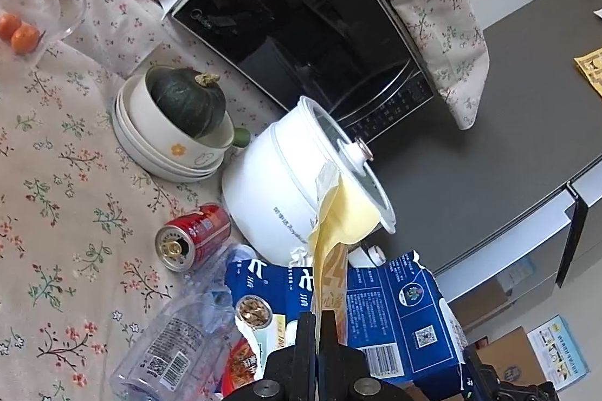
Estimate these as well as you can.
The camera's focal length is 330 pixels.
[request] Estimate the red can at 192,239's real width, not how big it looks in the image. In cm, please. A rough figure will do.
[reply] I'd estimate 5 cm.
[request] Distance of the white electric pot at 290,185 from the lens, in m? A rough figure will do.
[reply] It's 0.41 m away.
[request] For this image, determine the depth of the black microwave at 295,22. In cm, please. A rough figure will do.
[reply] It's about 43 cm away.
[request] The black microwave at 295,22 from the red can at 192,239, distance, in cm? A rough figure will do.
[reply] The distance is about 36 cm.
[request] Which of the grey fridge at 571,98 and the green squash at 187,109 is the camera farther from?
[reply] The grey fridge, by depth.
